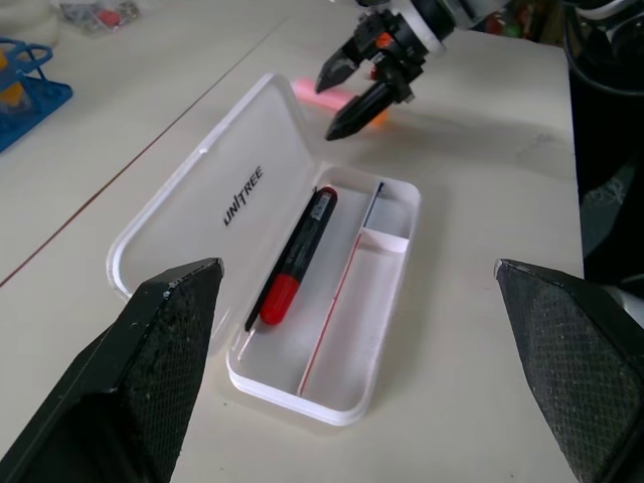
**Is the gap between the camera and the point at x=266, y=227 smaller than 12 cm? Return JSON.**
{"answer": false}

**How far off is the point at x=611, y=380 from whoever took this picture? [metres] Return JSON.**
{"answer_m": 0.062}

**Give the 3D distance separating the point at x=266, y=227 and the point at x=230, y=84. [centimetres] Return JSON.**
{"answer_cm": 24.6}

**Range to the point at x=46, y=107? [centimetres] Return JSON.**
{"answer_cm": 39.4}

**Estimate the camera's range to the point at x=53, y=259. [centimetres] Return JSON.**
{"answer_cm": 28.3}

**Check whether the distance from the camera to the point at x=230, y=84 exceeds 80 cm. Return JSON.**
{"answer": false}

